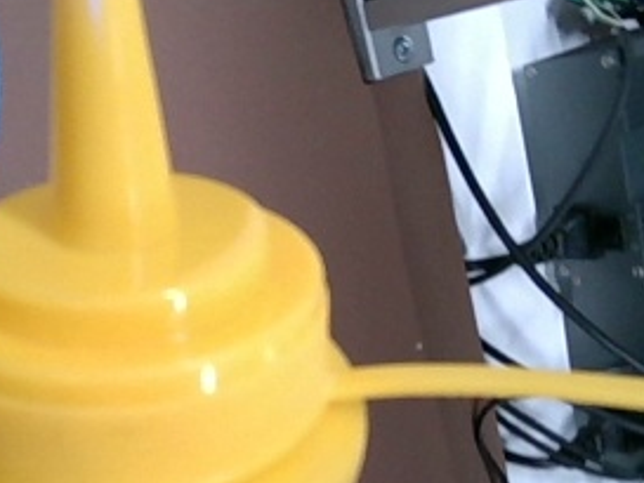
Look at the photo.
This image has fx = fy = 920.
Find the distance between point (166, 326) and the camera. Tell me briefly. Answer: The z-distance from the camera to point (166, 326) is 2.6 inches.
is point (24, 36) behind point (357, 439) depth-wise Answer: yes
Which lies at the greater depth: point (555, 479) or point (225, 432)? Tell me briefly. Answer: Comparing point (555, 479) with point (225, 432), the object at greater depth is point (555, 479).
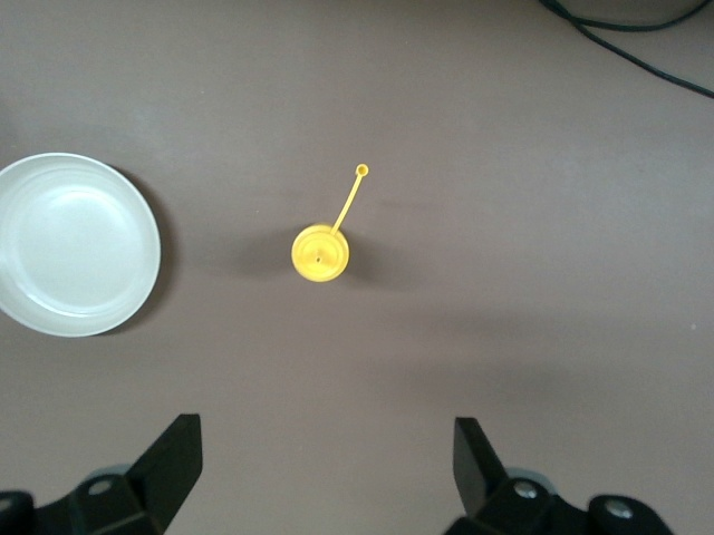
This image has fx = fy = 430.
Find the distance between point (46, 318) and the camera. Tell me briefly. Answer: The z-distance from the camera to point (46, 318) is 18.8 inches.
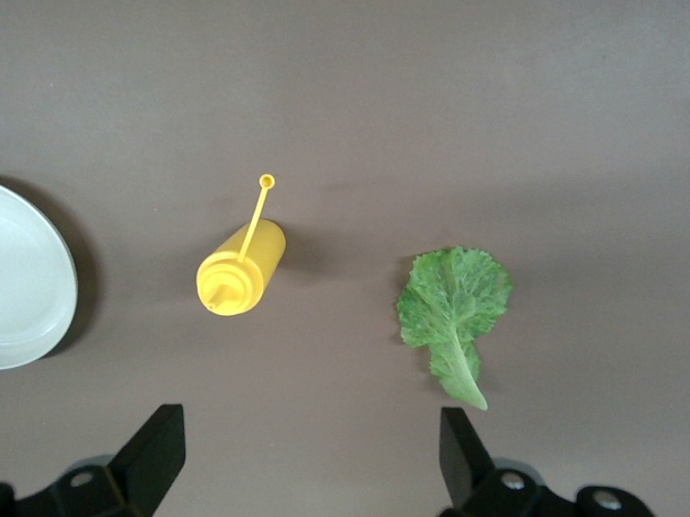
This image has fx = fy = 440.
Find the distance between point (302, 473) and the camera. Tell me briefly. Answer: The z-distance from the camera to point (302, 473) is 20.3 inches.
